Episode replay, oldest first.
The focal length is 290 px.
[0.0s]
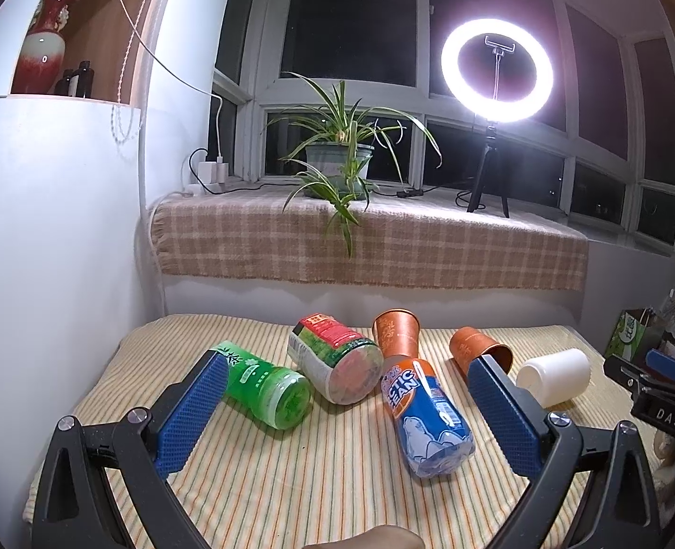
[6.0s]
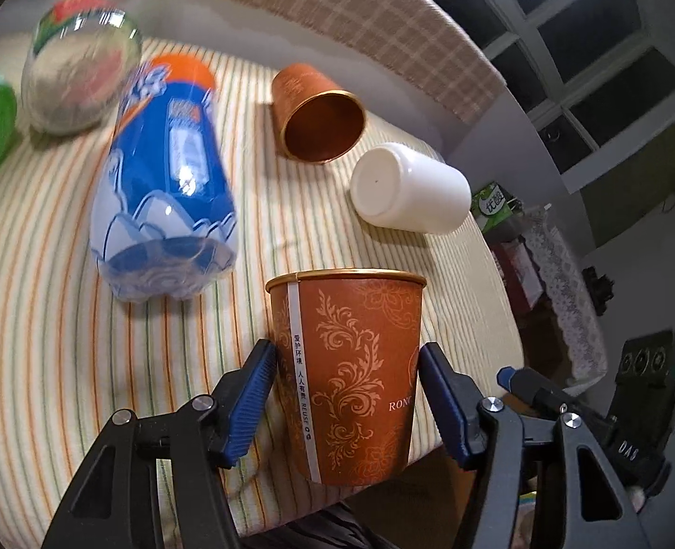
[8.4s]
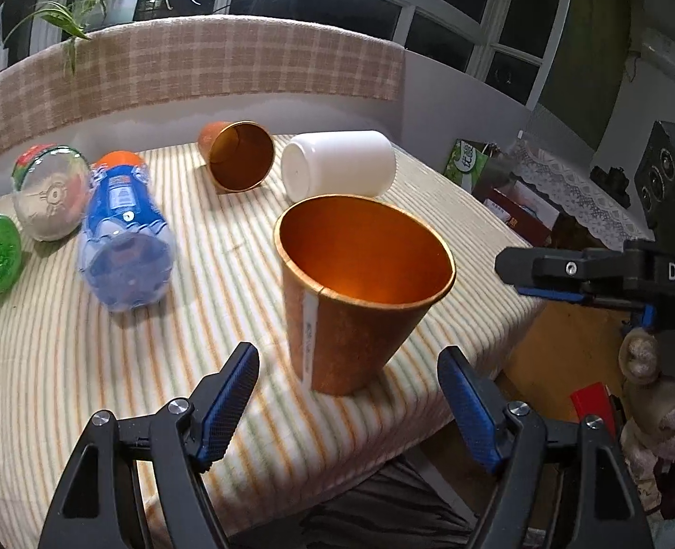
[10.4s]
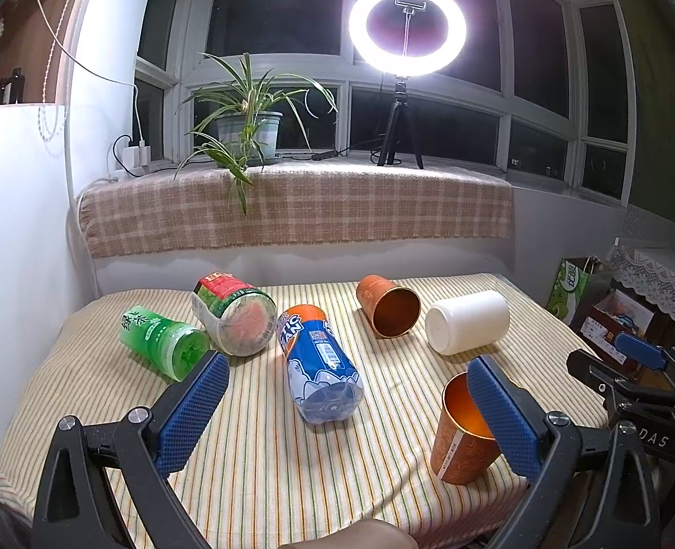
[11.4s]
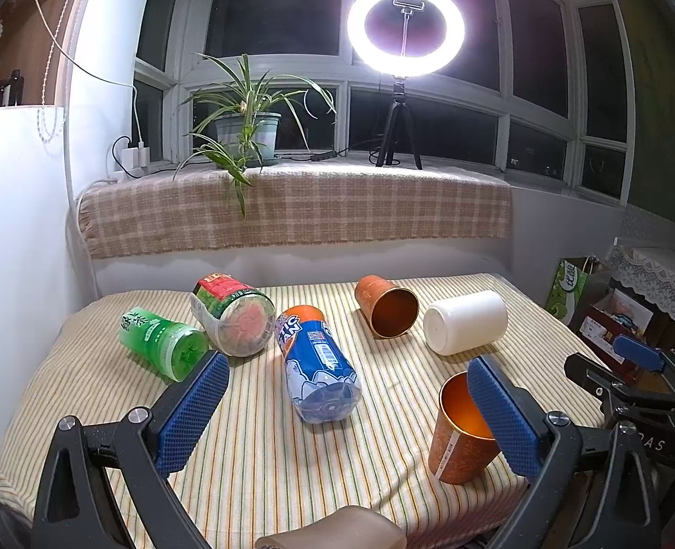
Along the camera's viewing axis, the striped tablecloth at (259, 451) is 214 mm out.
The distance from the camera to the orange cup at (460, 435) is 154 mm.
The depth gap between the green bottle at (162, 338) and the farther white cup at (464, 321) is 53 mm.
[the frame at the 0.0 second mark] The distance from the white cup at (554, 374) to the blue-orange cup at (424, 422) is 188 mm.
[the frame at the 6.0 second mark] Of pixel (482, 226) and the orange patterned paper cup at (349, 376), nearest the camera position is the orange patterned paper cup at (349, 376).
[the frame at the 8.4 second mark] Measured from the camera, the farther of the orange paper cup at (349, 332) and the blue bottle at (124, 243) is the blue bottle.
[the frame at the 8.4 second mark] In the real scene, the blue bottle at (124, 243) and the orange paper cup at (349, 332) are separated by 119 mm, point to point.
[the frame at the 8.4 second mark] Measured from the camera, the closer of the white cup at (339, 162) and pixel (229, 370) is pixel (229, 370).
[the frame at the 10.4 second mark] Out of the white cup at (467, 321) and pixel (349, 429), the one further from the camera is the white cup at (467, 321).
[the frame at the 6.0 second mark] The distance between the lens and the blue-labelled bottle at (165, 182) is 79 mm.
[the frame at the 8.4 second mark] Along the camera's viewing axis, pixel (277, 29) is 313 mm out.
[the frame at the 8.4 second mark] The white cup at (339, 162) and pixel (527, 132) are 886 mm apart.
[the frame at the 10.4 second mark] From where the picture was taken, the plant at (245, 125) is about 400 mm away.
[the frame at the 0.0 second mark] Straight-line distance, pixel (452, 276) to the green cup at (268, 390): 379 mm.
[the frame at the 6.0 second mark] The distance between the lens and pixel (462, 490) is 459 mm.
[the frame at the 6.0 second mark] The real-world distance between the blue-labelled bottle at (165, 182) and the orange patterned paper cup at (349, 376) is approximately 88 mm.
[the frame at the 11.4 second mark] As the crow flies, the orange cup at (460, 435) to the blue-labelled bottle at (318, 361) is 132 mm.
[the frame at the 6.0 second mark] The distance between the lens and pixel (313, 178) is 226 mm.
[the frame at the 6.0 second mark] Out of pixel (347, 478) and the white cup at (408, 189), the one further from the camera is the white cup at (408, 189).
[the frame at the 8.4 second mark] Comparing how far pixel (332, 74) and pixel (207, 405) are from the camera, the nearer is pixel (207, 405).
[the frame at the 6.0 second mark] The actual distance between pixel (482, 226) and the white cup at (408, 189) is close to 635 mm.
